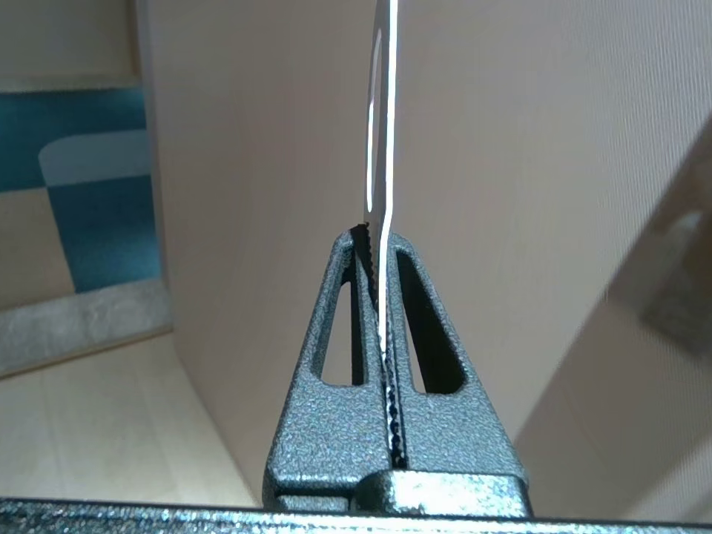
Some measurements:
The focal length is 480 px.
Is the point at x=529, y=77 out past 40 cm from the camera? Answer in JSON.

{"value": false}

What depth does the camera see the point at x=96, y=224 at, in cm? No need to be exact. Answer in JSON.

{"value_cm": 158}

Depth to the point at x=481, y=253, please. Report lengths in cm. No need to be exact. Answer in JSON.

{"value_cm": 35}

